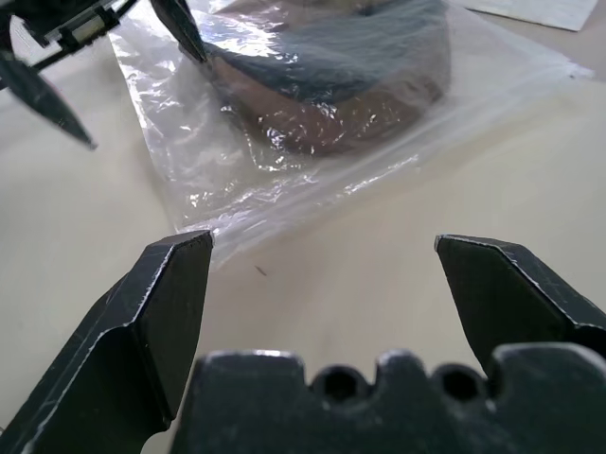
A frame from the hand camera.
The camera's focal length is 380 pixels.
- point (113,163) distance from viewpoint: 247 mm
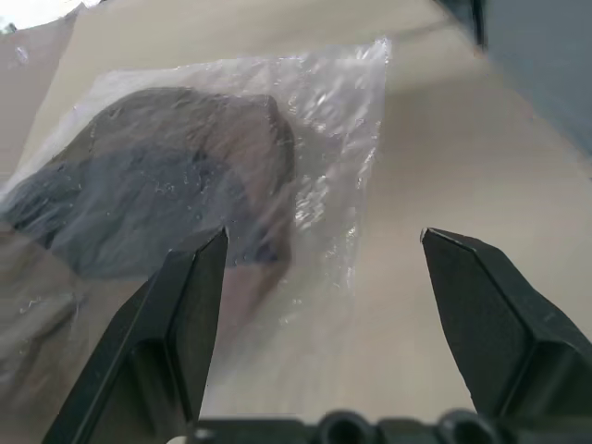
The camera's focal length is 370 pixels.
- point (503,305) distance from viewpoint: 66 mm
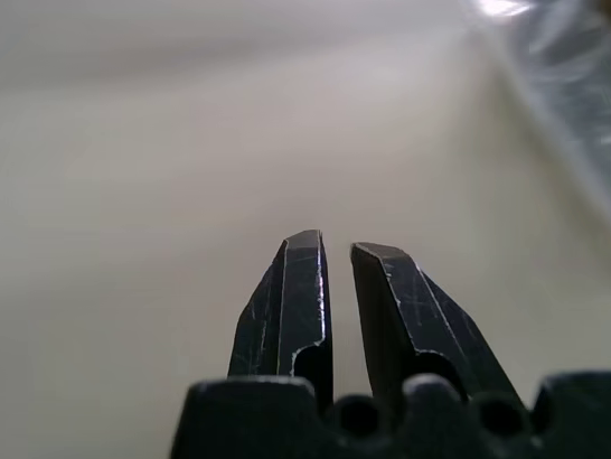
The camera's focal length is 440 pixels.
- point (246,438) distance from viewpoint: 52 mm
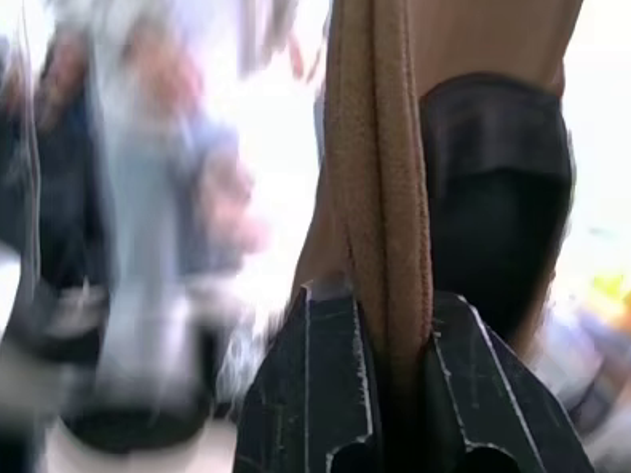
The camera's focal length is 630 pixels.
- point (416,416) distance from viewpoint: 75 mm
